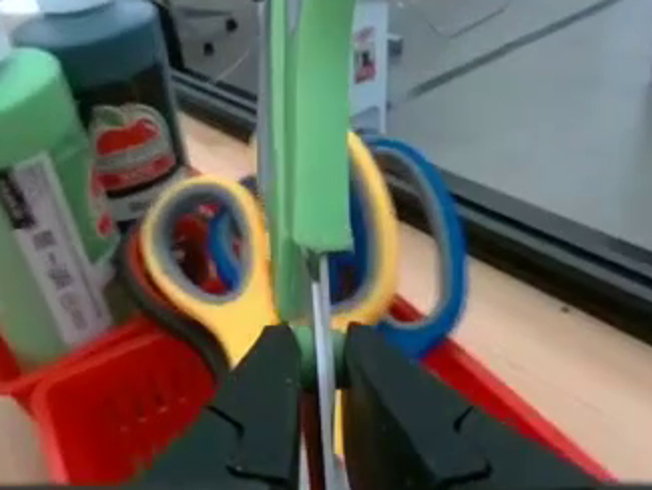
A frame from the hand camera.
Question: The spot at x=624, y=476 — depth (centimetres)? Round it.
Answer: 22

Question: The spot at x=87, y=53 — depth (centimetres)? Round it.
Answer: 20

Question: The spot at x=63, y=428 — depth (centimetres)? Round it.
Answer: 18

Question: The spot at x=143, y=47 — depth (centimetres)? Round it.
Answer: 21

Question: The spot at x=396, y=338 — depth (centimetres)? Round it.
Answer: 18

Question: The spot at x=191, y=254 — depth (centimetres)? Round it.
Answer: 21

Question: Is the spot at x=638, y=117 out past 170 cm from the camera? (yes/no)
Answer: yes

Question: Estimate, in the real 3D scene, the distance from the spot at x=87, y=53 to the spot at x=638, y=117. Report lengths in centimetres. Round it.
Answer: 226

